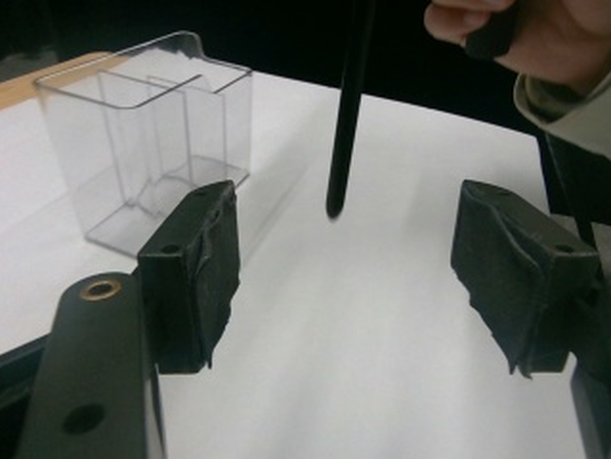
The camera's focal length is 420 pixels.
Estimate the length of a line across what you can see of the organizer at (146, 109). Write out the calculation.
Real size ~ 12.9 cm
Opposite edges: (63, 174), (249, 112)
Apparent size = sqrt((249 - 63)**2 + (174 - 112)**2) = 196 px
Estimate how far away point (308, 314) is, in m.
0.241
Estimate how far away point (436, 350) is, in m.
0.231
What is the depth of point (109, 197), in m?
0.237
